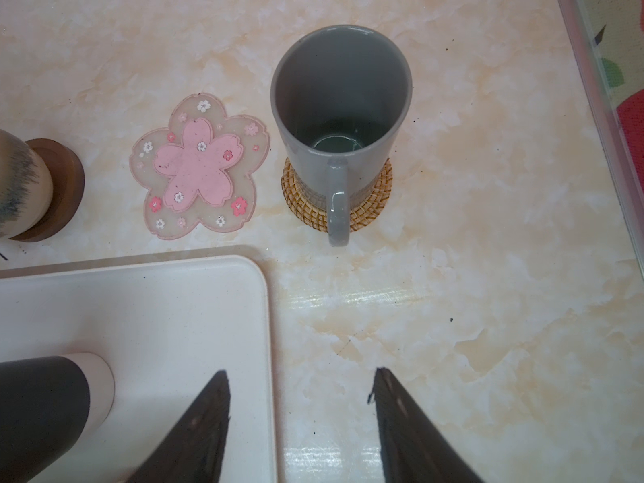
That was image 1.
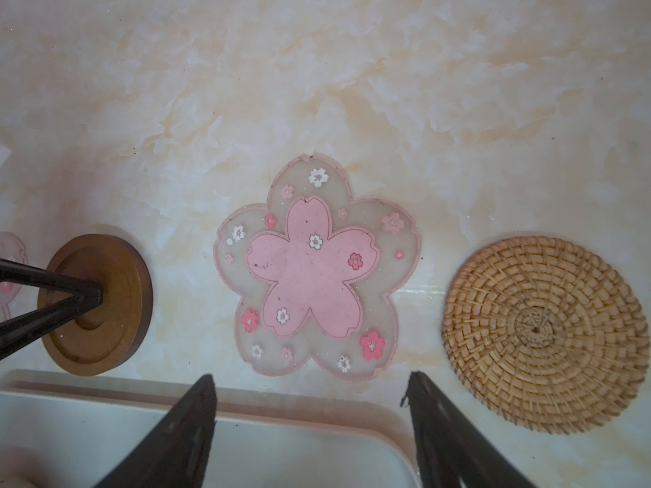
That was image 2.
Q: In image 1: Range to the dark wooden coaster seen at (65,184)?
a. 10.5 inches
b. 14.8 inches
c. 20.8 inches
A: a. 10.5 inches
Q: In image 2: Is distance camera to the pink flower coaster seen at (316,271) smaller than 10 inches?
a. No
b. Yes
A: b. Yes
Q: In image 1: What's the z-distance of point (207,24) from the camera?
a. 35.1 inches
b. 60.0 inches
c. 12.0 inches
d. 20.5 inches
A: c. 12.0 inches
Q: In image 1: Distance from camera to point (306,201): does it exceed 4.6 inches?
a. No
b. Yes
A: b. Yes
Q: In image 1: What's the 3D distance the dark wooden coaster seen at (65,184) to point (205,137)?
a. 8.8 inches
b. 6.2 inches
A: b. 6.2 inches
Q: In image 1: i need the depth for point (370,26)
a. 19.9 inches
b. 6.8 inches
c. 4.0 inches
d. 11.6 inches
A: d. 11.6 inches
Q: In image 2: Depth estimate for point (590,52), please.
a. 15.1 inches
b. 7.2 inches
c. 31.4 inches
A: b. 7.2 inches
